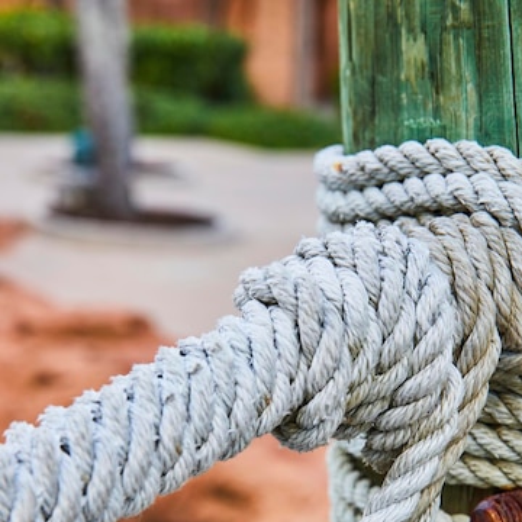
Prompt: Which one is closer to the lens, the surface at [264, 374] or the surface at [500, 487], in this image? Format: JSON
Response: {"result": "surface at [264, 374]"}

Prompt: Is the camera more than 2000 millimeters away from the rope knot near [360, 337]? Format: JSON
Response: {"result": false}

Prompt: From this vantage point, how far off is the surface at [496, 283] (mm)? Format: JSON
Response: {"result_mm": 903}

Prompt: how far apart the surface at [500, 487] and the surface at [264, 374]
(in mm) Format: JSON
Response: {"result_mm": 199}

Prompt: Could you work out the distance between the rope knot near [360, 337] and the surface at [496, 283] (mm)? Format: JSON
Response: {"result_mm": 101}

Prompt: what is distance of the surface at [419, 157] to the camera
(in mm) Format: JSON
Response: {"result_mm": 939}

